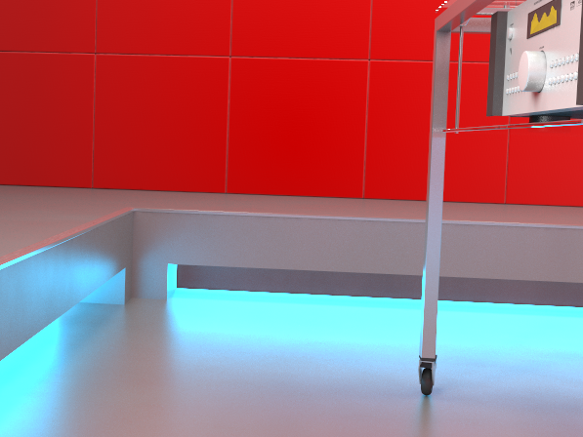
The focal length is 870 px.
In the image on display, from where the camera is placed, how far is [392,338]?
6.73 feet

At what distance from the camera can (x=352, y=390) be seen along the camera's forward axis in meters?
1.61

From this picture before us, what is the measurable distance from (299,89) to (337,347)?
4.65 feet

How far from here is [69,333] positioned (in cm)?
194

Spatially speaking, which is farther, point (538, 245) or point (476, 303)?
point (476, 303)

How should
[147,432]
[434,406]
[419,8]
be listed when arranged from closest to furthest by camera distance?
[147,432] → [434,406] → [419,8]

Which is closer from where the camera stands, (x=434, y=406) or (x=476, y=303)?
(x=434, y=406)

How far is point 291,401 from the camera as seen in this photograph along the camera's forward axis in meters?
1.52

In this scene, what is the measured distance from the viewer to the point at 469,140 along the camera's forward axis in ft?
10.3

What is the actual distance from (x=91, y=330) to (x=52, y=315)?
1.31ft

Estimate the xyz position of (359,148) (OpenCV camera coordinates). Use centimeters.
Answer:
(24, -25, 315)

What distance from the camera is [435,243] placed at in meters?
1.55

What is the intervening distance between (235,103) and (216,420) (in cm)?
190

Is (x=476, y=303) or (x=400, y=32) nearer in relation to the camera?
(x=476, y=303)

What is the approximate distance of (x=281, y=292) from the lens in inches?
102

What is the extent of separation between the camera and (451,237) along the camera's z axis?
93.5 inches

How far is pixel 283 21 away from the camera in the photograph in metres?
3.11

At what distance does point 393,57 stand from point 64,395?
6.60 ft

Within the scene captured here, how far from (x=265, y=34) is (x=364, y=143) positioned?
1.75 ft

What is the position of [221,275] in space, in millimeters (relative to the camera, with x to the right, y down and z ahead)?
(-211, 171, 2591)

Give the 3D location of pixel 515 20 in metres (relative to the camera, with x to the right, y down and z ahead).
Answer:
(0.29, -0.26, 1.16)

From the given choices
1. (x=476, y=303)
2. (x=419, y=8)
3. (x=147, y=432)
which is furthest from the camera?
(x=419, y=8)

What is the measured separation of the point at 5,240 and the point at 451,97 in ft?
6.45
